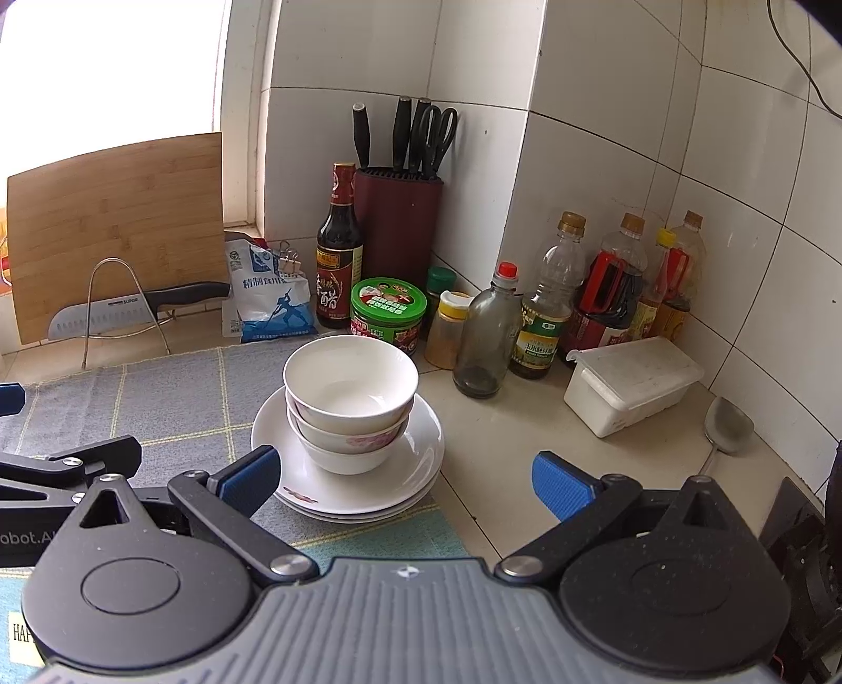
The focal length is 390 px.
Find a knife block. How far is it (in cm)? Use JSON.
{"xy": [396, 207], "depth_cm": 52.1}
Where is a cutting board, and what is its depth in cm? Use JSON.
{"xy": [141, 202], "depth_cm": 41.6}
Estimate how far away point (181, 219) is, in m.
0.456
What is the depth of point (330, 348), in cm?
35.3
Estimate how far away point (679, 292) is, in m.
0.563
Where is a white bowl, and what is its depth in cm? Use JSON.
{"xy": [346, 383], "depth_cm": 35.9}
